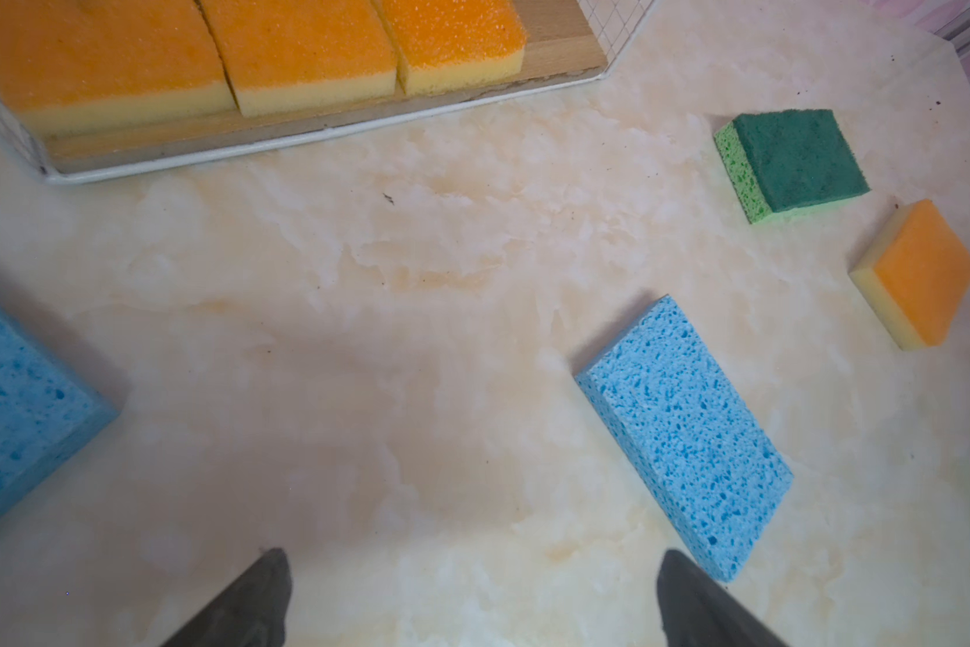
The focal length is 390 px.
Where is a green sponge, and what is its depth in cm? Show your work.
Pixel: (789, 161)
Edge pixels: (778, 112), (803, 207)
Size in the image = sqrt((803 - 778)^2 + (207 - 112)^2) = 98 px
Real size: about 7.0 cm
Distance from the camera = focal length * real size / size in the image = 390 * 7.0 / 98 = 27.9 cm
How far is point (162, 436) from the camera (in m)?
0.15
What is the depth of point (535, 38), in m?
0.23
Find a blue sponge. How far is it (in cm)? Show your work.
Pixel: (669, 405)
Edge pixels: (621, 335), (758, 537)
Size in the image = sqrt((758 - 621)^2 + (537 - 335)^2) = 244 px
Real size: about 12.0 cm
Distance from the camera = focal length * real size / size in the image = 390 * 12.0 / 244 = 19.2 cm
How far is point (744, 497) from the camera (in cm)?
20.4
